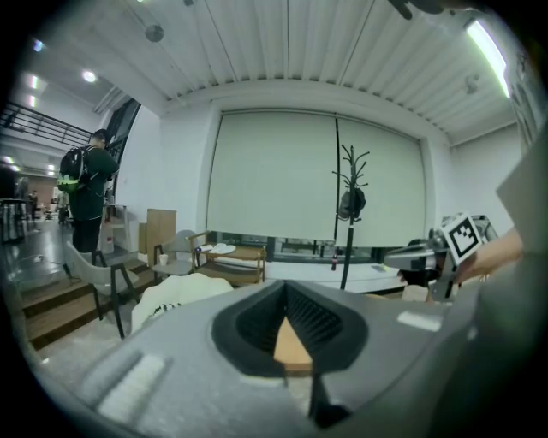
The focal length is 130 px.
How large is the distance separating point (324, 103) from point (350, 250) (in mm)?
1905

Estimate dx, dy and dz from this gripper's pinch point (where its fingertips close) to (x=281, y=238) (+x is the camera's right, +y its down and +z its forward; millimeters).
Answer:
(-4, 247, 1496)

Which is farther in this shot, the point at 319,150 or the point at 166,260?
the point at 319,150

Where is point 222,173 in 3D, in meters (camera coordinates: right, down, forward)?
(-0.796, -0.561, 1.616)

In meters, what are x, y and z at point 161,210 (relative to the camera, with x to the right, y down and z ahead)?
(-1.668, -0.050, 1.423)

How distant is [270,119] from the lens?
1.585m

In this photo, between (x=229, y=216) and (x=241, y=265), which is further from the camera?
(x=229, y=216)

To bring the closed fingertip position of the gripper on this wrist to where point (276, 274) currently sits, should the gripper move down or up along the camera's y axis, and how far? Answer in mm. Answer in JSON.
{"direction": "down", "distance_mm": 642}

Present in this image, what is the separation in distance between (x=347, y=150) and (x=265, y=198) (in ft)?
3.461

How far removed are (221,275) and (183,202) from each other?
3.483 feet

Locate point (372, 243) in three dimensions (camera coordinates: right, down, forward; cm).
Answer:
(126.3, 40.0, 153.8)

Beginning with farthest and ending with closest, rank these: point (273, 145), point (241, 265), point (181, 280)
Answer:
point (273, 145) > point (241, 265) > point (181, 280)

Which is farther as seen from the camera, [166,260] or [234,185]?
[234,185]

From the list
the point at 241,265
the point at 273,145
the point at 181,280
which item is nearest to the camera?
the point at 181,280

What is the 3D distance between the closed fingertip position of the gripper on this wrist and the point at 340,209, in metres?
1.232

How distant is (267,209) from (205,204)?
84.2 cm

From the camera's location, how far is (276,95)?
1.367m

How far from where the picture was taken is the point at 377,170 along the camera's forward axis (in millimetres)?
1528

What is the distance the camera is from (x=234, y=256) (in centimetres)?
102.3

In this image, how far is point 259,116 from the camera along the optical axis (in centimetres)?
159.0

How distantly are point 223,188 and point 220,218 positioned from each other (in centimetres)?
40.2

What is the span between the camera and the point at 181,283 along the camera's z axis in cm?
88.8

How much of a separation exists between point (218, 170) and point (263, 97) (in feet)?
3.932

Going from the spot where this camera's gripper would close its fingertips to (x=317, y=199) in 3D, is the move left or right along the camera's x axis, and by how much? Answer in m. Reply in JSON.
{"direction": "right", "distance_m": 0.446}

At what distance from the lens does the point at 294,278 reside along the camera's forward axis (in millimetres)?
1350

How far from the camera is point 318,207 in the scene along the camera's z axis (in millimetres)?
1579

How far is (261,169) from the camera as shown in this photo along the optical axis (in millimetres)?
1597
